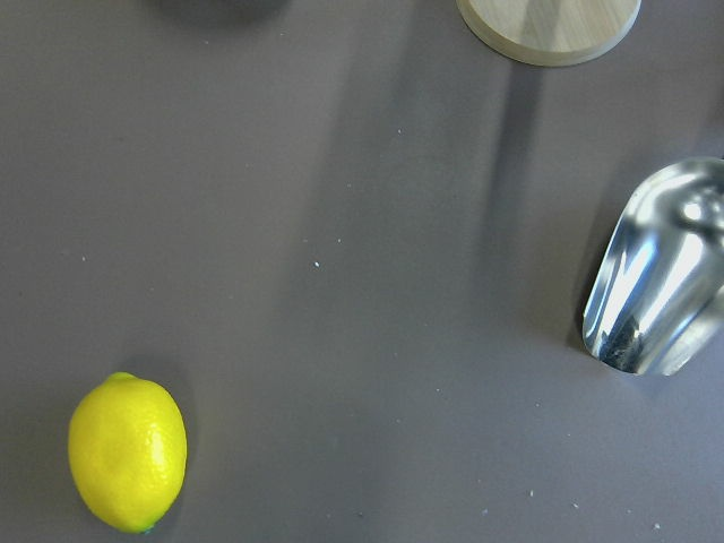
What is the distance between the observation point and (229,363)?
35.7 cm

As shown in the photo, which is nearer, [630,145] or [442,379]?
[442,379]

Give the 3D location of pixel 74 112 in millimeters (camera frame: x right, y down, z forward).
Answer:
(-221, -120, 399)

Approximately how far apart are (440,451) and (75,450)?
0.221 metres

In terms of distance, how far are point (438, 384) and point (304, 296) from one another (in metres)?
0.110

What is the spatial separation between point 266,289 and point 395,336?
0.096 metres

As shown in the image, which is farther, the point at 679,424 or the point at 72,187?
the point at 72,187

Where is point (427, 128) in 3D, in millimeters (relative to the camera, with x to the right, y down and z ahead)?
(49, -107, 396)

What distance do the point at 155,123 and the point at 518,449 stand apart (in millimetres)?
351

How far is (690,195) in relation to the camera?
1.139ft

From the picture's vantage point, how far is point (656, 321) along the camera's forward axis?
0.342 meters

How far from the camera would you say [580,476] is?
0.341 m

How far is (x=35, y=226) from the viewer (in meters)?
0.379

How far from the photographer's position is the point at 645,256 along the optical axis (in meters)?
0.345

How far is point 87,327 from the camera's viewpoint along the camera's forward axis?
0.362 metres

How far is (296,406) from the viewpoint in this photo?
0.351 meters

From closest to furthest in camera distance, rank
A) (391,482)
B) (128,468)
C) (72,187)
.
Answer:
(128,468) < (391,482) < (72,187)

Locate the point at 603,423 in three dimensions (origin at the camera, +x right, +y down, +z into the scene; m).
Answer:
(0.161, 0.103, 0.348)

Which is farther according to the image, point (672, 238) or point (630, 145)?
point (630, 145)

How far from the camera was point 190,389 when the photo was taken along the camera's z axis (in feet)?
1.158

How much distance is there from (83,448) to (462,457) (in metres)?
0.229

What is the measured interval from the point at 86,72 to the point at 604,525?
19.45 inches

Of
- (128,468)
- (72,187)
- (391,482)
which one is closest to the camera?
(128,468)
